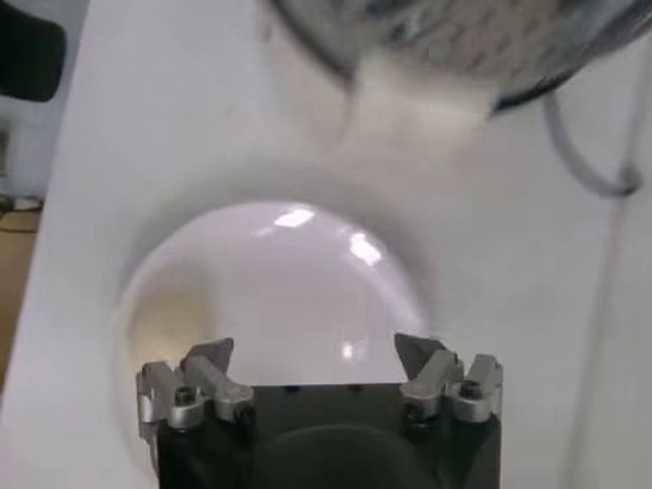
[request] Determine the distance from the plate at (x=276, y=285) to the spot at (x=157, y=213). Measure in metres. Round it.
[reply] 0.14 m
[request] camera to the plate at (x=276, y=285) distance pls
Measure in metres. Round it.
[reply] 0.44 m
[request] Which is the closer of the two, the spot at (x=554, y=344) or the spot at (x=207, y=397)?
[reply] the spot at (x=207, y=397)
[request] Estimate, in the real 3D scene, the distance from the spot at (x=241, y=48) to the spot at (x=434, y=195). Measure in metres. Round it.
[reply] 0.25 m
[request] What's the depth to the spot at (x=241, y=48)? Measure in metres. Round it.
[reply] 0.44 m
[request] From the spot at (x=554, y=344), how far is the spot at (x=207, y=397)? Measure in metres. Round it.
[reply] 0.43 m
